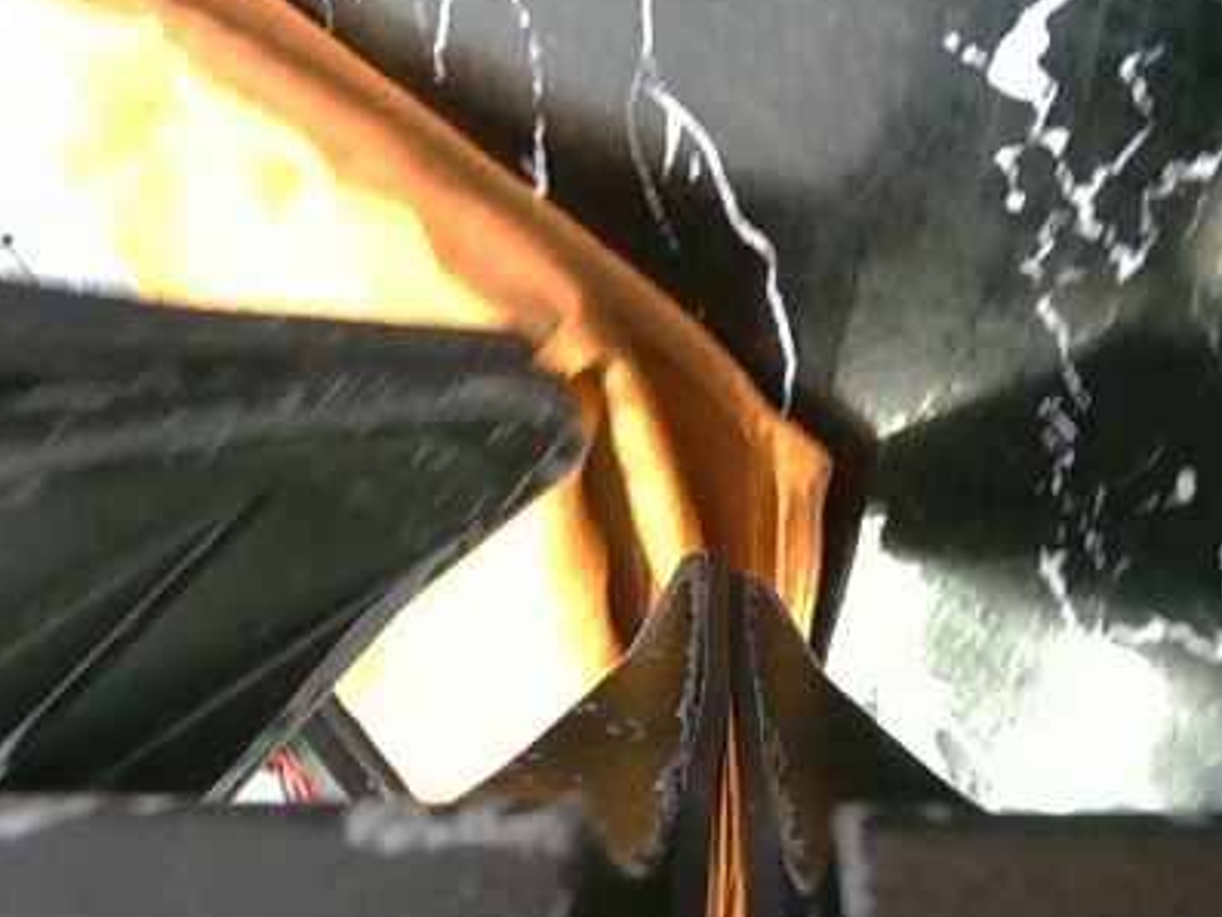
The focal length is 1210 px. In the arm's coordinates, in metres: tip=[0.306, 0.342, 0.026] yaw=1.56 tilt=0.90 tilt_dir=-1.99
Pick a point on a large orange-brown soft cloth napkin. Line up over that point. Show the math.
Large orange-brown soft cloth napkin: at (136, 35)
Spot straight below the gripper: (732, 588)
Error right in the picture ≈ -0.146 m
Error up in the picture ≈ 0.044 m
Picture right, in the arm's axes = (cos(yaw), sin(yaw)) = (cos(1.56), sin(1.56)) = (0.011, 1.000)
Picture up, in the arm's axes = (-sin(yaw), cos(yaw)) = (-1.000, 0.011)
Move = error right × picture right + error up × picture up = -0.146 × (0.011, 1.000) + 0.044 × (-1.000, 0.011) = (-0.046, -0.146) m
Target = tip + move = (0.306, 0.342) + (-0.046, -0.146) = (0.260, 0.196) m
Distance to move = √((-0.046)² + (-0.146)²) = 0.153 m
Already lined up (within 0.02 m)? 0.153 ≥ 0.02, so no
